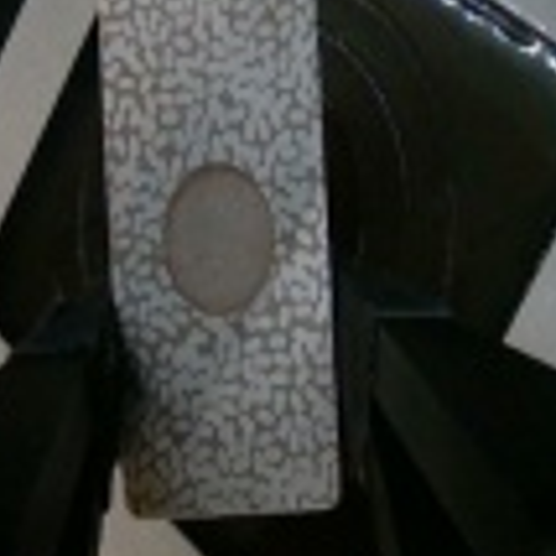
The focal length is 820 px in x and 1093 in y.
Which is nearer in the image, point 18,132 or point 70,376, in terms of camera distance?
point 70,376

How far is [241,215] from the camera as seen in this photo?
12.9 centimetres

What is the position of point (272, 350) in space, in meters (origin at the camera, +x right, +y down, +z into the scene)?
(-0.001, 0.008, 0.131)

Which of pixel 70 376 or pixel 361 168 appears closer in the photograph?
pixel 70 376

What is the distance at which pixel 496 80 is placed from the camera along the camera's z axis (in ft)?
0.644

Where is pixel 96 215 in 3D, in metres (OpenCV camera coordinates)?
(-0.050, -0.013, 0.220)

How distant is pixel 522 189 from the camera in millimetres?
193

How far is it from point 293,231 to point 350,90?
8.3 centimetres

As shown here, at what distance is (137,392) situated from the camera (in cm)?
13.1

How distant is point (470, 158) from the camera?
0.197 meters

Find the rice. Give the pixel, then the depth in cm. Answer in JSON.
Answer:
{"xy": [210, 231], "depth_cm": 12.9}

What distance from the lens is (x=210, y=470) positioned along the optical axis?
0.132 meters

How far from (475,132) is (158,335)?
98 mm

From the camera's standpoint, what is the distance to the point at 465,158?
0.197 meters

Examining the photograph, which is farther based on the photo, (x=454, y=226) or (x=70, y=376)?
(x=454, y=226)

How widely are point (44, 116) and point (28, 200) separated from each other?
18mm

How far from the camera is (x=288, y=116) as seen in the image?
0.129m
